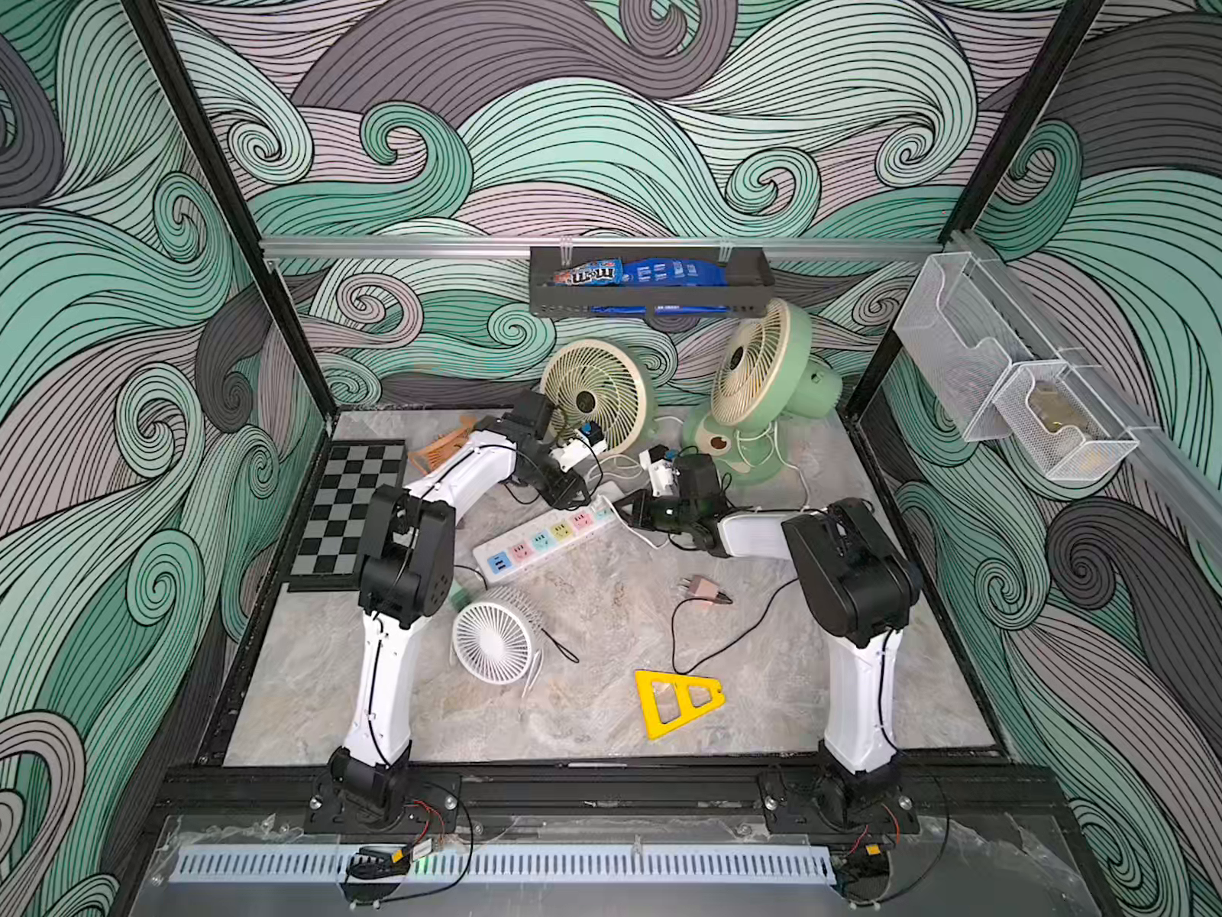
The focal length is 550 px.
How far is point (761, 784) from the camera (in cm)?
76.0
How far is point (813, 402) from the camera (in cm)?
96.1
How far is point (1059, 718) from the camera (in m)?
0.762
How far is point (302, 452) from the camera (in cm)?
117.3
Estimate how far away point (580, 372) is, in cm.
106.3
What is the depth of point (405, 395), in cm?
125.2
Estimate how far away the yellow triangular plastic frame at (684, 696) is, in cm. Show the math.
Physical size ≈ 12.8 cm
Endpoints: (642, 705), (725, 687)
Size in pixels = √((725 - 642)² + (705 - 687)²) = 85 px
Distance = focal length × physical size / size in pixels = 550 × 12.8 / 85 = 82.8 cm
